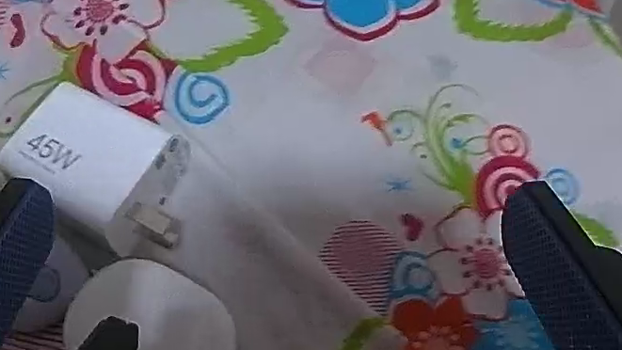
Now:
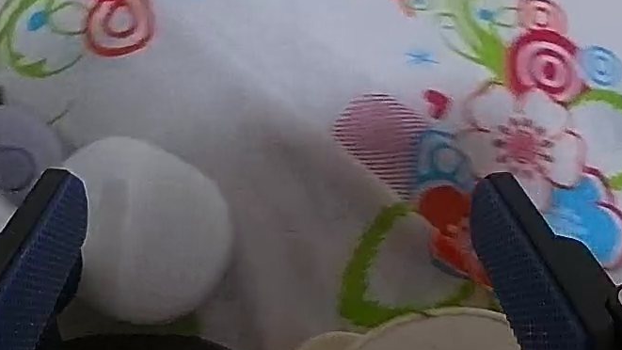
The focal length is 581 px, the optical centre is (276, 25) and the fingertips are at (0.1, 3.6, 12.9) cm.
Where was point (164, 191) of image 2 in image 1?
[173, 304]
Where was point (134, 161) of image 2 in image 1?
[146, 278]
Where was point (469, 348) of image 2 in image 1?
out of view
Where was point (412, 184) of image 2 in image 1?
[388, 299]
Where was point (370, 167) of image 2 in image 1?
[351, 286]
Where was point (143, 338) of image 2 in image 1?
out of view
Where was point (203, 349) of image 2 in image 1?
out of view
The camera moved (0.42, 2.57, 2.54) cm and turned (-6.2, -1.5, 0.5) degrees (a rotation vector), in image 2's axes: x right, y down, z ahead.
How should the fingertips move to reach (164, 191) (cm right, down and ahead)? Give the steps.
In image 1: (173, 304)
Lens distortion: too large to triangulate
Depth ≈ 14.5 cm
Right of the camera ≈ -2.9 cm
Down from the camera ≈ 4.3 cm
From the fingertips = (right, down, depth) − fingertips = (-2.9, 4.3, 14.5) − (0.1, 3.6, 12.9) = (-3.0, 0.7, 1.6) cm
Is that point where the fingertips would close? maybe
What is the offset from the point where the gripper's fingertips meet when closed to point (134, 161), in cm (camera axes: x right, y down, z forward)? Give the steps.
In image 1: (146, 278)
Lens distortion: too large to triangulate
Depth ≈ 15.1 cm
Right of the camera ≈ -3.9 cm
Down from the camera ≈ 3.7 cm
From the fingertips = (right, down, depth) − fingertips = (-3.9, 3.7, 15.1) − (0.1, 3.6, 12.9) = (-4.0, 0.1, 2.2) cm
Is that point where the fingertips would close? no
